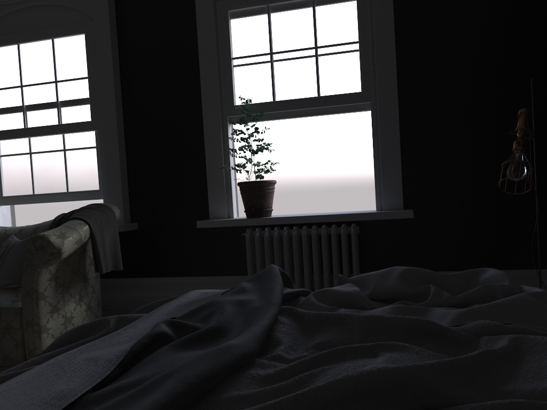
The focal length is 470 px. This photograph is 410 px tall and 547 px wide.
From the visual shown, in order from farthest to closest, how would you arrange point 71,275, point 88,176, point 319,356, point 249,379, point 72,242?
point 88,176, point 71,275, point 72,242, point 319,356, point 249,379

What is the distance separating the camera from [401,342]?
128cm

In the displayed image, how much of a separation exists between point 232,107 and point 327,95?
0.92 metres

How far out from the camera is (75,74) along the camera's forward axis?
4963 mm

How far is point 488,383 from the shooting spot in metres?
1.02

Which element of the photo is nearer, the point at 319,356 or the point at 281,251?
the point at 319,356

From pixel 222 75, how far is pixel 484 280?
354cm

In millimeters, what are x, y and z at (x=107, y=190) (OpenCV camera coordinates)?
(-1712, -244, 4887)

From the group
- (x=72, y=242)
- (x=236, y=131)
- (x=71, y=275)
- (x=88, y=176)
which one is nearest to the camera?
(x=72, y=242)

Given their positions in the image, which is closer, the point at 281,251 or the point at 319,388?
the point at 319,388

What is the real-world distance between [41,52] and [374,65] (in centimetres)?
349

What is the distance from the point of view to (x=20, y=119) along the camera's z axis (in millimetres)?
5144

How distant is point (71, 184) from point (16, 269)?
1.31m

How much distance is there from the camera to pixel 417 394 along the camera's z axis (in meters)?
0.95

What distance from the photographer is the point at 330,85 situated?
4.37 metres

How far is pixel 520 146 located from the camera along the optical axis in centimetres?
282

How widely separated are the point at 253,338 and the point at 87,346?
479 mm

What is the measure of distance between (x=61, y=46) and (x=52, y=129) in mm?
877

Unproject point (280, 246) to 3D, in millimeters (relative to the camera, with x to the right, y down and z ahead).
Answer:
(61, 299, 4360)

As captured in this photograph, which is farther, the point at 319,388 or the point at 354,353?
the point at 354,353

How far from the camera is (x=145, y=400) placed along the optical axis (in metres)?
0.93

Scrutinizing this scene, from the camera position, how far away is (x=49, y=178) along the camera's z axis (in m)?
5.16

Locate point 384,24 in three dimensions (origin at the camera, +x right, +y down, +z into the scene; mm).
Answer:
(984, -1682, 4186)
